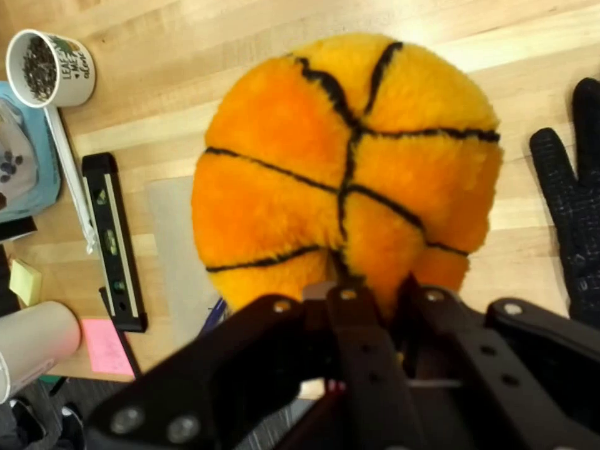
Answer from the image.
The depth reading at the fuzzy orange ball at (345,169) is 0.14 m.
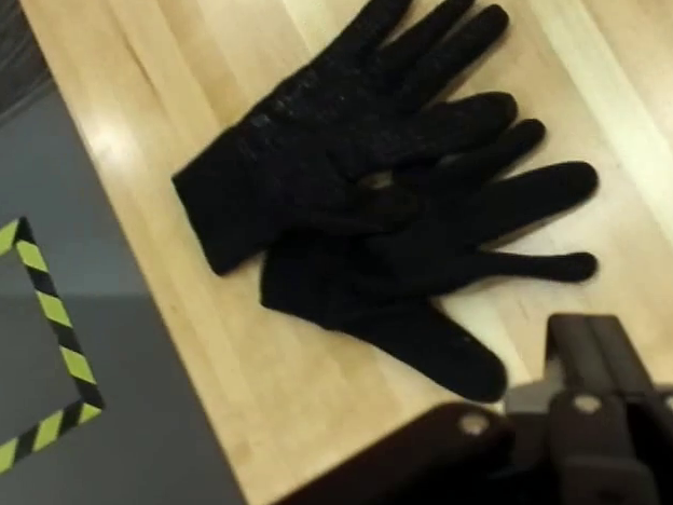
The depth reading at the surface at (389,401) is 0.47 m.
